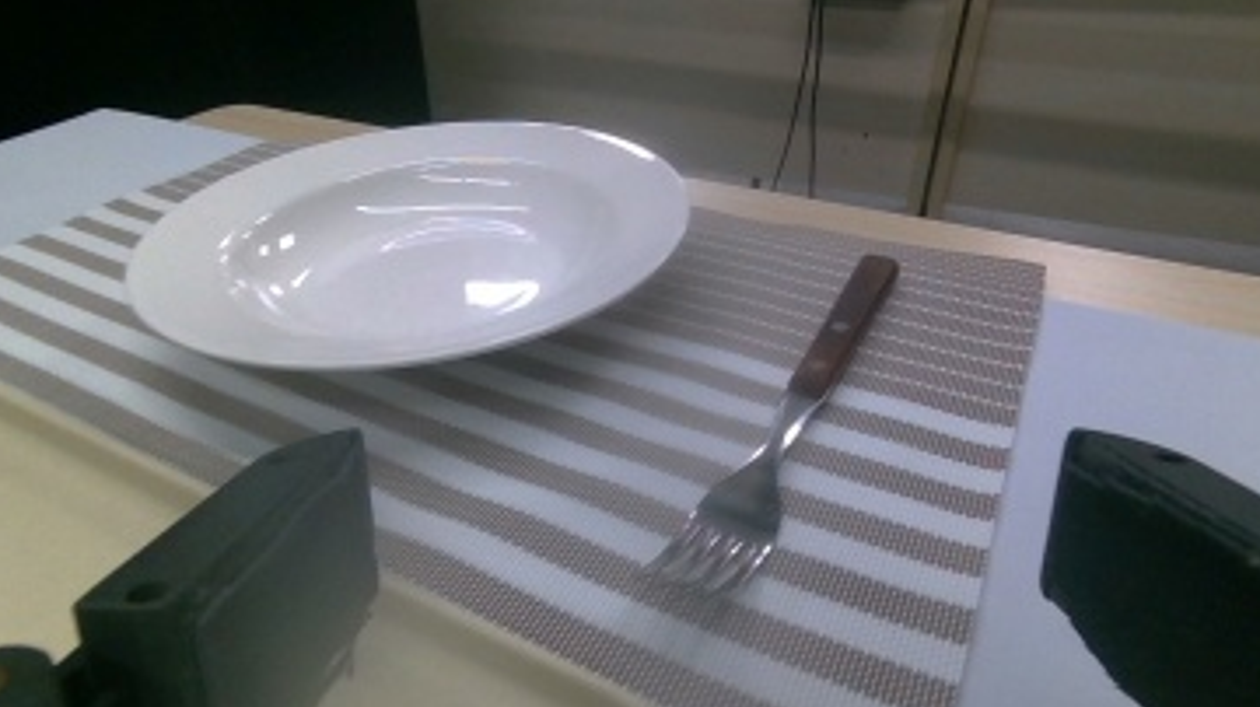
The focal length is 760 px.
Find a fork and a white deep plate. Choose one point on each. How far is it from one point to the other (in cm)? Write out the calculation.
Fork: pixel (792, 414), depth: about 24.7 cm
White deep plate: pixel (411, 239), depth: about 34.4 cm
Offset in the image plane: about 17.2 cm
Depth offset = 34.4 - 24.7 = 9.7 cm
Distance = sqrt(offset in the image plane^2 + depth offset^2) = sqrt(17.2^2 + 9.7^2) = 19.7 cm
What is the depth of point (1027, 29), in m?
1.186
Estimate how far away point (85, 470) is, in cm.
23.0
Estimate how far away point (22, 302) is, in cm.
32.2
